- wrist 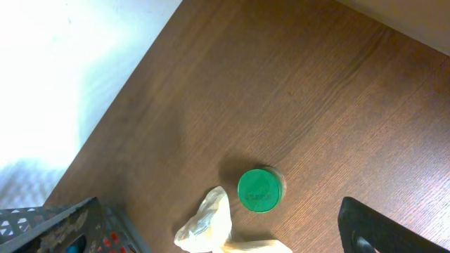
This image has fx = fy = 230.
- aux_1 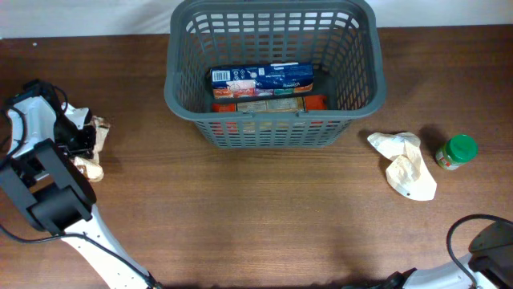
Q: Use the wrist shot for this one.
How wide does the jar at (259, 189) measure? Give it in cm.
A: 7 centimetres
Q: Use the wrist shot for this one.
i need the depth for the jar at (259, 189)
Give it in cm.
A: 34 centimetres
